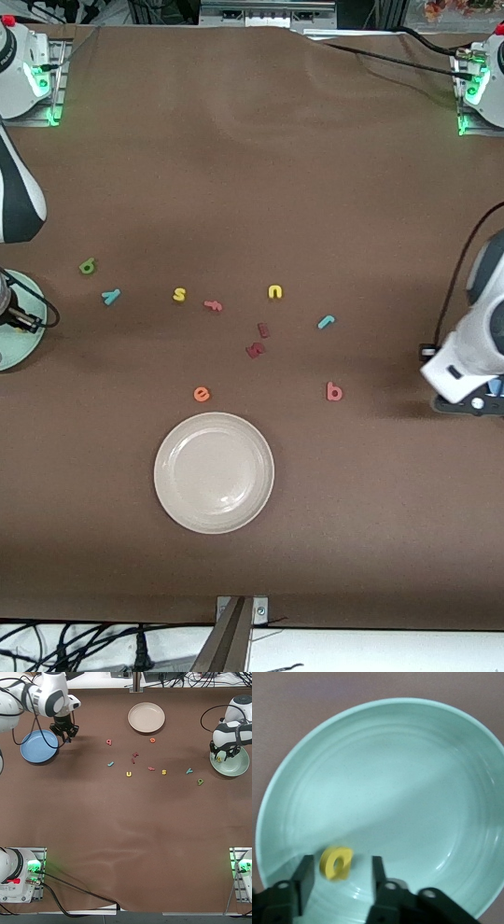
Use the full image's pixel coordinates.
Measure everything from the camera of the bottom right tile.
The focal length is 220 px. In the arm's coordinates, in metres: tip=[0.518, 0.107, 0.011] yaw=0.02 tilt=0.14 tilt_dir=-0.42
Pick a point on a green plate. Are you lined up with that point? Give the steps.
Green plate: pixel (402, 789)
Spot straight below the gripper: (343, 866)
Offset right in the picture ≈ 0.048 m
Offset up in the picture ≈ 0.057 m
Picture right, in the arm's axes = (cos(yaw), sin(yaw)) = (cos(0.02), sin(0.02)) = (1.000, 0.020)
Picture up, in the arm's axes = (-sin(yaw), cos(yaw)) = (-0.020, 1.000)
Move = offset right × picture right + offset up × picture up = 0.048 × (1.000, 0.020) + 0.057 × (-0.020, 1.000) = (0.047, 0.058) m
Target = tip + move = (0.518, 0.107) + (0.047, 0.058) = (0.565, 0.165) m
Distance to move = √(0.047² + 0.058²) = 0.075 m
Lined up (within 0.02 m)? 0.075 ≥ 0.02, so no
